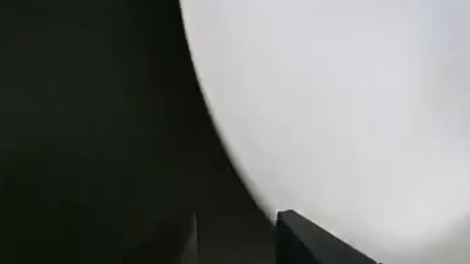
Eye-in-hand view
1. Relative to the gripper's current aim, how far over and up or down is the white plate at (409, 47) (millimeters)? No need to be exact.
86 mm to the right, then 35 mm up
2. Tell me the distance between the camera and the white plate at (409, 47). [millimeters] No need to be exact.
~205 mm
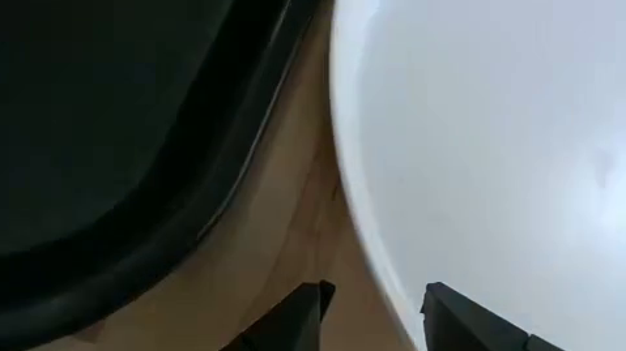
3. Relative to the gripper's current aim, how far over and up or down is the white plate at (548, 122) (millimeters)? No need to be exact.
77 mm to the right, then 38 mm up
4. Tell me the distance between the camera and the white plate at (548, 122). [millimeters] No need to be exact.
~181 mm
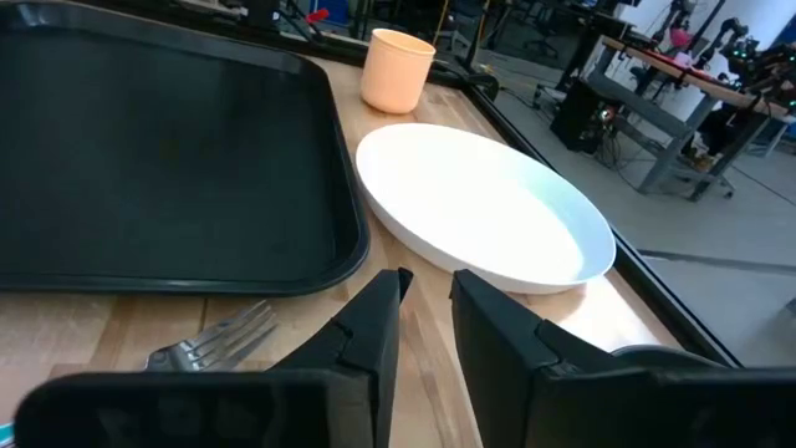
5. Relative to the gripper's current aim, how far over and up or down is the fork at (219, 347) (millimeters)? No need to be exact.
106 mm to the left, then 82 mm down
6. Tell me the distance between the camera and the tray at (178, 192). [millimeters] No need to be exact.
~315 mm
